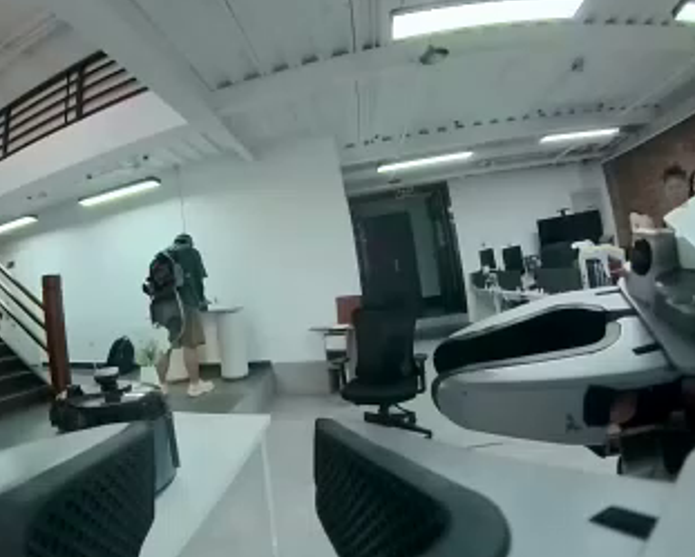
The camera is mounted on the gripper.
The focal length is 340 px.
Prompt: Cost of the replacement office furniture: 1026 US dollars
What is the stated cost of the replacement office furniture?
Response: The stated cost of the replacement office furniture is 1026 US dollars.

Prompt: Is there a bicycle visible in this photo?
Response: No, there is no bicycle visible in the photo.

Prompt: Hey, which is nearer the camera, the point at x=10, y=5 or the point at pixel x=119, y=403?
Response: the point at pixel x=119, y=403

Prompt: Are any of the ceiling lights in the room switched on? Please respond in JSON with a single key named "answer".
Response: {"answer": "yes"}

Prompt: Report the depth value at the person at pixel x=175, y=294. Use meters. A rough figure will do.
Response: around 2.7 m

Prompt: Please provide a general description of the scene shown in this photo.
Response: The photo shows an indoor space resembling an office, with white walls, ceiling lights, desks and office chairs. A person carrying a backpack stands near a white counter, and a staircase is visible on the left. Dark gripper parts appear in the foreground, and a large white and black piece of equipment is on the right.

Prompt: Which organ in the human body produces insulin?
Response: Insulin is produced by the pancreas.

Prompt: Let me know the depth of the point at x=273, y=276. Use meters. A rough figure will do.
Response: around 3.7 m

